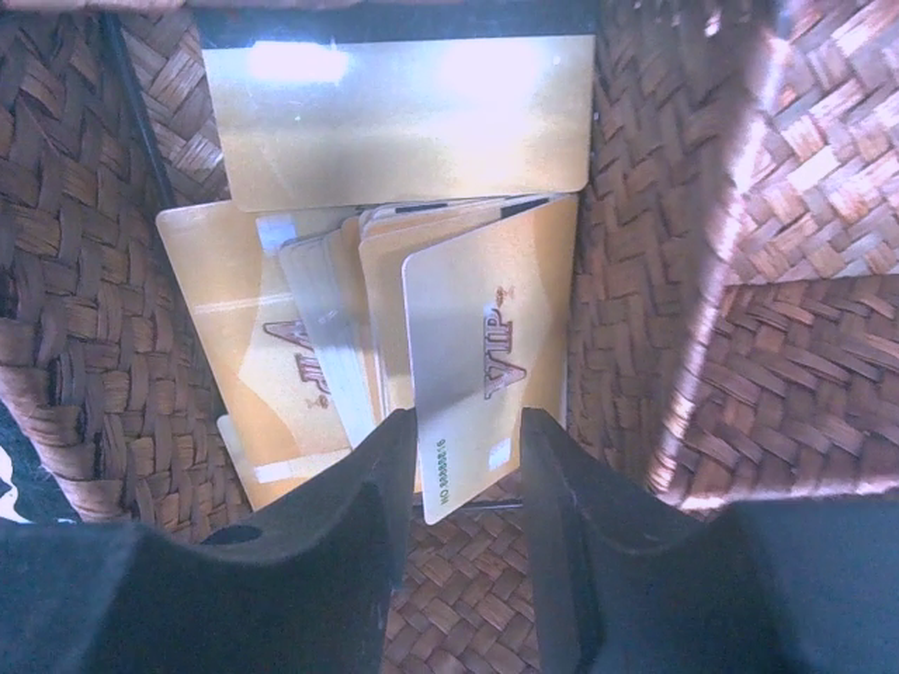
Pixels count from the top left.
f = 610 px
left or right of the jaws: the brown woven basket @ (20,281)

left

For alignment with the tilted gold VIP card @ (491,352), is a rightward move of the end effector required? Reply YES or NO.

YES.

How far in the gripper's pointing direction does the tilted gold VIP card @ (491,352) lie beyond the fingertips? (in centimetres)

2

